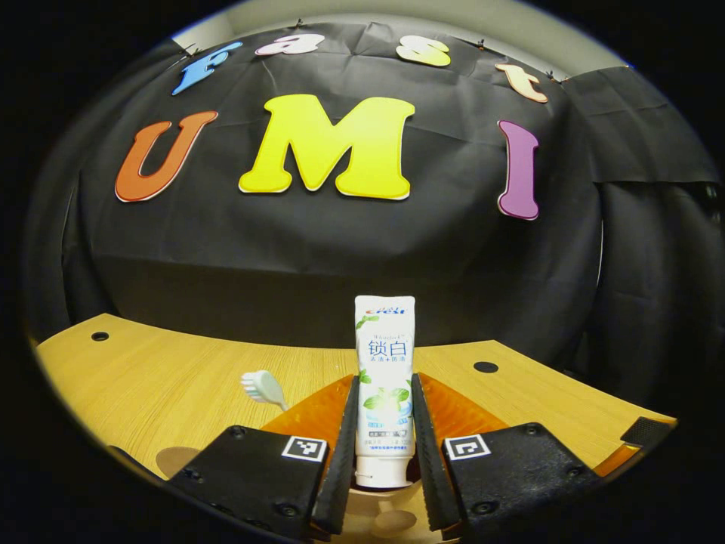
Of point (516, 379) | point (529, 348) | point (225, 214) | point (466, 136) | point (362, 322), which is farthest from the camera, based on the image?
point (529, 348)

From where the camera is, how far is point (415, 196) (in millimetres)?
478

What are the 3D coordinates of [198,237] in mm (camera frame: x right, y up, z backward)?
(-331, 79, -401)

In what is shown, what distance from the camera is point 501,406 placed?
26.7cm

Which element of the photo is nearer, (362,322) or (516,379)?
(362,322)

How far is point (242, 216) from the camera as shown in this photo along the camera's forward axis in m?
0.42

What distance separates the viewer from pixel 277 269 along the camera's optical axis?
1.442 feet

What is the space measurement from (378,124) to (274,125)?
0.23 m

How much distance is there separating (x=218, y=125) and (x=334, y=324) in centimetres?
59.9

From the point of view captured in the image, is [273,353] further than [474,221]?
No

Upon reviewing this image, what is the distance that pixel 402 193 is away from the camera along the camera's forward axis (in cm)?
47.4

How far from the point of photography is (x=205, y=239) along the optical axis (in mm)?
405

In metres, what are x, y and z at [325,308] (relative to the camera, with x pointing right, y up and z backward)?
(-0.075, -0.082, -0.470)

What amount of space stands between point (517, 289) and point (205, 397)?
698 millimetres

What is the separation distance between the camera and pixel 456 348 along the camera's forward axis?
0.51m

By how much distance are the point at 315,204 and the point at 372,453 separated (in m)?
0.45

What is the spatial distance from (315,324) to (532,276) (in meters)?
0.55

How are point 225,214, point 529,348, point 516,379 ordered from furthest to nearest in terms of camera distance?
point 529,348 → point 225,214 → point 516,379

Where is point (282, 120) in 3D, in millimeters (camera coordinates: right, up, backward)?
(-189, 382, -420)

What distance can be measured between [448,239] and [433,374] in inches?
12.50

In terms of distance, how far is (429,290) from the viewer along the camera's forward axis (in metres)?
0.51

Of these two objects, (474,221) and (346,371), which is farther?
(474,221)

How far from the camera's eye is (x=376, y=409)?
10.5 cm
